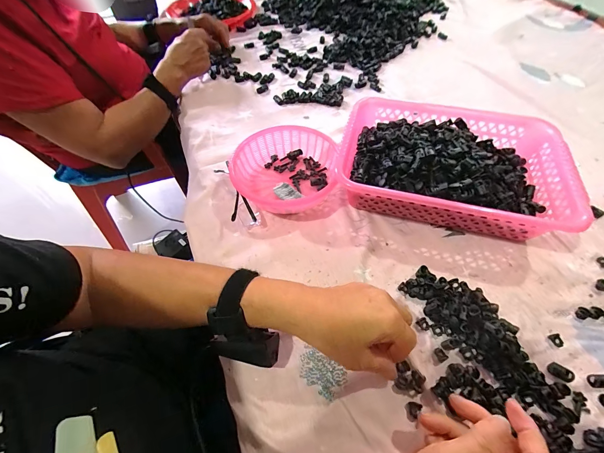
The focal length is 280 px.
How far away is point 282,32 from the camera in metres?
0.78

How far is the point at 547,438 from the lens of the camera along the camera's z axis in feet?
0.87

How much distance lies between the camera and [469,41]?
0.75 meters

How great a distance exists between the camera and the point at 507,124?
0.44 m

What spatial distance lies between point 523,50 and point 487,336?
2.497 feet

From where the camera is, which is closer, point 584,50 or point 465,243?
point 465,243

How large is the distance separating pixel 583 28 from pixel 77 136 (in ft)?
4.17

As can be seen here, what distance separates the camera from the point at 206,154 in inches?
19.93

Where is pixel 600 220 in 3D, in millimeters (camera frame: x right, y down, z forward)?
(439, -9, 412)

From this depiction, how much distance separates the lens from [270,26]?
79.5cm

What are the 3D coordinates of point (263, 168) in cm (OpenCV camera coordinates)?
(-6.7, -9.9, 48.3)

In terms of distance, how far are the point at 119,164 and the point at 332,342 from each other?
0.56m

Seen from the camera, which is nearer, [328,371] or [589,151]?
[328,371]

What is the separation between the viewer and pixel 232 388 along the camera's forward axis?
31.3 cm

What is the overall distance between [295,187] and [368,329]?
0.870 feet

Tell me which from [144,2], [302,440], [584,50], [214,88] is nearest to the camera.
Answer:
[302,440]

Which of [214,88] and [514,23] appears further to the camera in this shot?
[514,23]

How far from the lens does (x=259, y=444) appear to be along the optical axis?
0.28m

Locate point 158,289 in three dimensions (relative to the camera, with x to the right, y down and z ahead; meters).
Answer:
(-0.137, 0.060, 0.268)

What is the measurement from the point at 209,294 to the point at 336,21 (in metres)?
0.82

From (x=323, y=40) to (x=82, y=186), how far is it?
0.73m

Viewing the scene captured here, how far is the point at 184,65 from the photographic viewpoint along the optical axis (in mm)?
597

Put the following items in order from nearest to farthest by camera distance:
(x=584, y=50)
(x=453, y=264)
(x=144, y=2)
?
(x=453, y=264)
(x=584, y=50)
(x=144, y=2)
